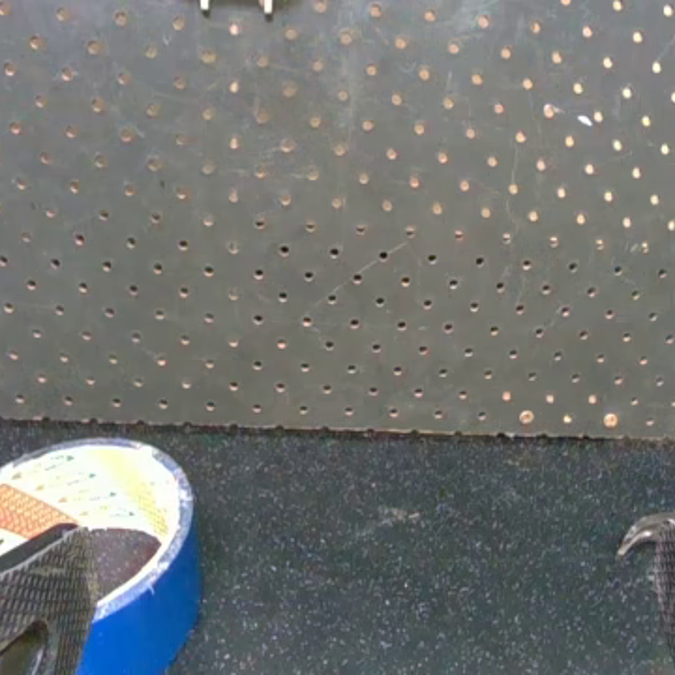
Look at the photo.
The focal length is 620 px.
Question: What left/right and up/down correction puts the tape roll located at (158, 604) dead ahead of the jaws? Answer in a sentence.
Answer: To point right at the tape roll located at (158, 604), I need to shift 7.8 centimeters left and 10.8 centimeters down.

